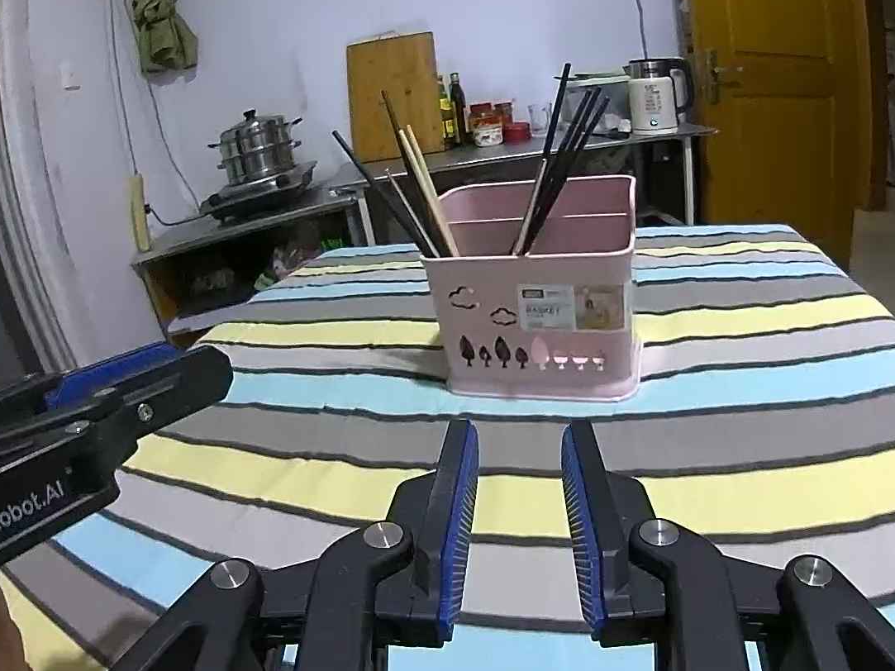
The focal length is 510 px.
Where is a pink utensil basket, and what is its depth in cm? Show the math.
Position in the image: (544, 323)
Endpoints: (432, 294), (631, 287)
Size in pixels = sqrt((631 - 432)^2 + (294 - 287)^2) = 199 px
Real size: about 13.7 cm
Distance from the camera = focal length * real size / size in pixels = 510 * 13.7 / 199 = 35.1 cm
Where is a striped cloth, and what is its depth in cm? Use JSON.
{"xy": [787, 424], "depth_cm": 28.9}
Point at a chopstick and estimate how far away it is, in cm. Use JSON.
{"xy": [416, 234], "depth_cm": 35.4}
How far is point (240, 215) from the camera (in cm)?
130.4
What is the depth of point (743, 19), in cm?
142.7
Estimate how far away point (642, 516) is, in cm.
8.5
